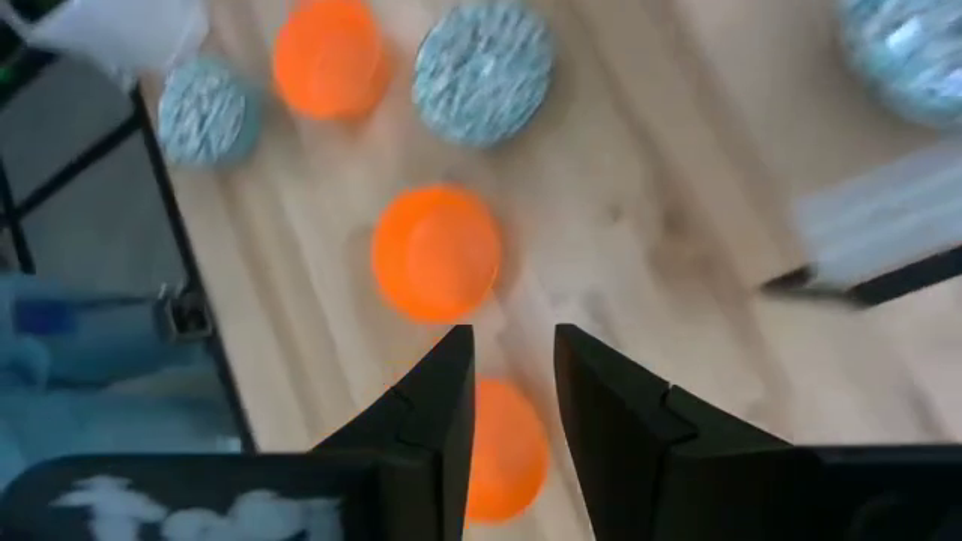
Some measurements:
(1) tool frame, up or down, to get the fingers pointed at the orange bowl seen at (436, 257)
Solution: down
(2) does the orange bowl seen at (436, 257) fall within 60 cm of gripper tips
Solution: yes
